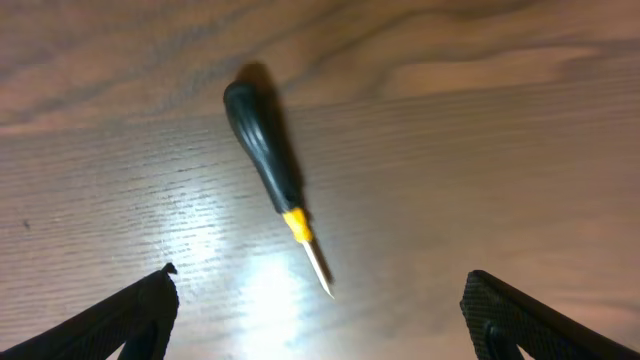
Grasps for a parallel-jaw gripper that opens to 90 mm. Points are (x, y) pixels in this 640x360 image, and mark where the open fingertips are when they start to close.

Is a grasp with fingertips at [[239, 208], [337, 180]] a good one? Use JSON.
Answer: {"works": true}

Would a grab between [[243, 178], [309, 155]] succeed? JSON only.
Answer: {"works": true}

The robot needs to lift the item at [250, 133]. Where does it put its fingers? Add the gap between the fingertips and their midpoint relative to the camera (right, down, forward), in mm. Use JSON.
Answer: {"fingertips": [[261, 211], [320, 187]], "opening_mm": 39, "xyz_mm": [-16, 13, 196]}

